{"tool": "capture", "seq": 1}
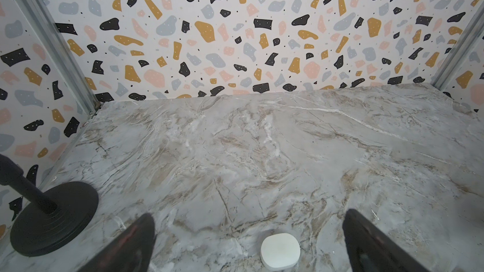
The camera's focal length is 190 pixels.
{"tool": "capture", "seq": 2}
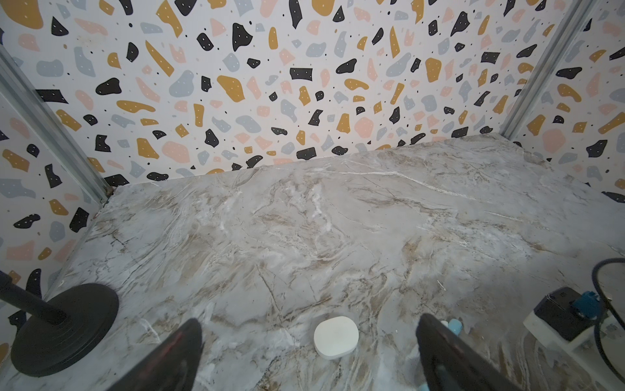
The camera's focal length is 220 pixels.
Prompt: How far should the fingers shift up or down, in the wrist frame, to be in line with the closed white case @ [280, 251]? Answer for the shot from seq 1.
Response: Down: 8.3 inches.

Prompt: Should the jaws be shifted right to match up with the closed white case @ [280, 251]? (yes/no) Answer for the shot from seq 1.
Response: Yes.

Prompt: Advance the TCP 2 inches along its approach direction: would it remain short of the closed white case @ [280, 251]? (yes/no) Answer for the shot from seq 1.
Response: Yes.

